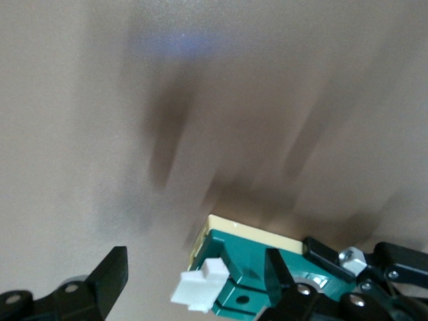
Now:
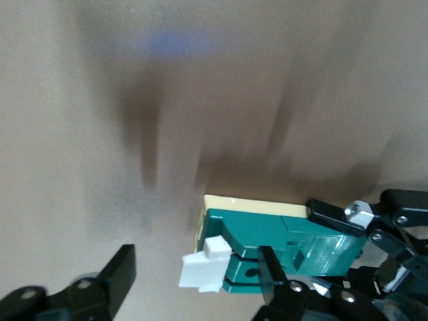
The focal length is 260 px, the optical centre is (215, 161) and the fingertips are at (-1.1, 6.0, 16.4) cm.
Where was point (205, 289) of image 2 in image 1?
[194, 308]
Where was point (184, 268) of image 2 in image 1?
[181, 284]
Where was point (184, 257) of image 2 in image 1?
[183, 273]
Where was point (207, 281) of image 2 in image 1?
[199, 301]
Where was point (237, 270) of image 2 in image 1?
[229, 295]
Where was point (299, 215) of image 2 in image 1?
[295, 251]
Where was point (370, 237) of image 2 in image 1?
[359, 285]
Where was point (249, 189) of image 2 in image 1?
[252, 217]
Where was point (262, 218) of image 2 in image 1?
[260, 247]
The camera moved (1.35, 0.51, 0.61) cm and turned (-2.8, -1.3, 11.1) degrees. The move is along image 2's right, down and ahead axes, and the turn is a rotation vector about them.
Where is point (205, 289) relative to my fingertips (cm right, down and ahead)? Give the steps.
Same point in image 1: (194, 308)
Lens distortion: small
With the camera's turn undone = (194, 308) rotated by (2.8, 1.3, -11.1) degrees = (227, 292)
Disparity in x = 227 - 205 = 22 px
Pixels from centre = 227 - 215 = 12 px
Depth = (focal length * move right - pixels from centre * move ahead) / disparity = (260 * 1.35 - 12 * 0.61) / 22 = (351 - 7.32) / 22 = 343.68 / 22 = 15.6 cm
Right of the camera = (x - centre x) * depth / focal length = (205 - 215) * 15.6 / 260 = -0.6 cm
Down from the camera = (y - centre y) * depth / focal length = (289 - 161) * 15.6 / 260 = 7.7 cm
Offset = (right, down, depth) - fingertips = (-0.6, 7.7, 15.6) - (-1.1, 6.0, 16.4) = (0.5, 1.7, -0.8) cm
Between the fingers? maybe
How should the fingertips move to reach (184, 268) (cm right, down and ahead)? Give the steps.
Same point in image 1: (181, 284)
Lens distortion: small
With the camera's turn undone = (181, 284) rotated by (2.8, 1.3, -11.1) degrees = (210, 272)
Disparity in x = 210 - 184 = 26 px
Pixels from centre = 210 - 215 = -5 px
Depth = (focal length * move right - pixels from centre * move ahead) / disparity = (260 * 1.35 - (-5) * 0.61) / 26 = (351 - (-3.05)) / 26 = 354.05 / 26 = 13.6 cm
Right of the camera = (x - centre x) * depth / focal length = (184 - 215) * 13.6 / 260 = -1.6 cm
Down from the camera = (y - centre y) * depth / focal length = (268 - 161) * 13.6 / 260 = 5.6 cm
Offset = (right, down, depth) - fingertips = (-1.6, 5.6, 13.6) - (-1.1, 6.0, 16.4) = (-0.5, -0.4, -2.8) cm
Between the fingers? maybe
